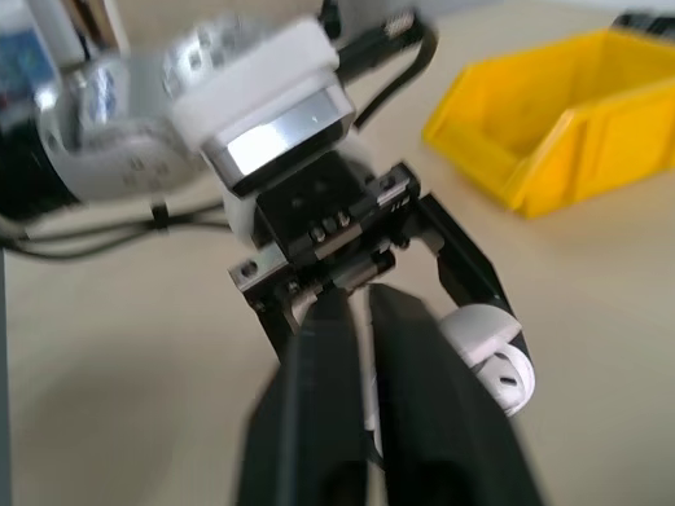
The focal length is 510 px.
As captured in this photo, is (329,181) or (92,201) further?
(92,201)

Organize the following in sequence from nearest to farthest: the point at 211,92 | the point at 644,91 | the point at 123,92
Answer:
1. the point at 211,92
2. the point at 123,92
3. the point at 644,91

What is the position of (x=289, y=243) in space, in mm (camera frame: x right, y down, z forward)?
(-17, -3, 185)

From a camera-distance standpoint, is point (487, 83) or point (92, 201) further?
point (487, 83)

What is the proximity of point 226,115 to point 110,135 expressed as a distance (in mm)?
101

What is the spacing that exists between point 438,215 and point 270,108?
7.8 centimetres

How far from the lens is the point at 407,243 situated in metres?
0.22

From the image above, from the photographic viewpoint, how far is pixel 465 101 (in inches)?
16.60

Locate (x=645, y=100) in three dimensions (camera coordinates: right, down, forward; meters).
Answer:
(0.206, -0.102, 0.346)

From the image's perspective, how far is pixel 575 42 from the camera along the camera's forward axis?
444 mm

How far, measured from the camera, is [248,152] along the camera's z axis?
170 mm

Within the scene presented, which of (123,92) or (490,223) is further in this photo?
(490,223)

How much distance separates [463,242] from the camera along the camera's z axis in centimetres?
20.1

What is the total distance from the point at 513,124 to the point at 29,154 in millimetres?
374

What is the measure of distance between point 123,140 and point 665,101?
0.35 meters

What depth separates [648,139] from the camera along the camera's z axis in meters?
0.37

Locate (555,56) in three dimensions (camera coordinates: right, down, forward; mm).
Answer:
(184, -167, 440)

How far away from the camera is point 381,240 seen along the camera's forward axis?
0.21 meters

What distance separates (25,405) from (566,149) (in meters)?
0.38

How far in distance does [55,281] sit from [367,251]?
27.2cm

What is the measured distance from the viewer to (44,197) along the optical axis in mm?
255

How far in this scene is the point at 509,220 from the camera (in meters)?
0.38

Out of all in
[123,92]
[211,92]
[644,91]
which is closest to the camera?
[211,92]
